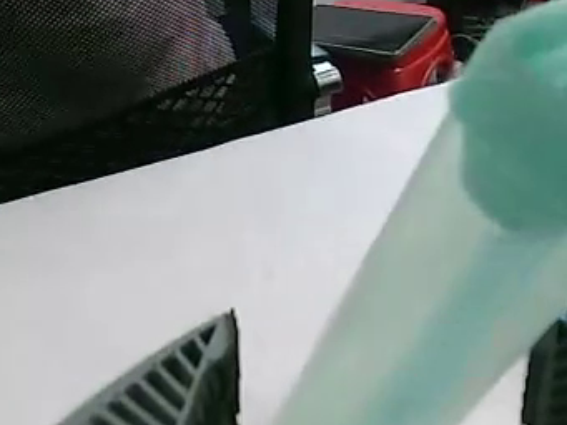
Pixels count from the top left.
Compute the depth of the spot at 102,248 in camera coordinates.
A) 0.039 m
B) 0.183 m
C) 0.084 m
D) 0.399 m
D)
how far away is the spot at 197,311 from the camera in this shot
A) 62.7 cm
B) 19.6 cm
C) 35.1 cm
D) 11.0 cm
C)
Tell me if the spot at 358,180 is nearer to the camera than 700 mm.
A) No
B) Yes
B)
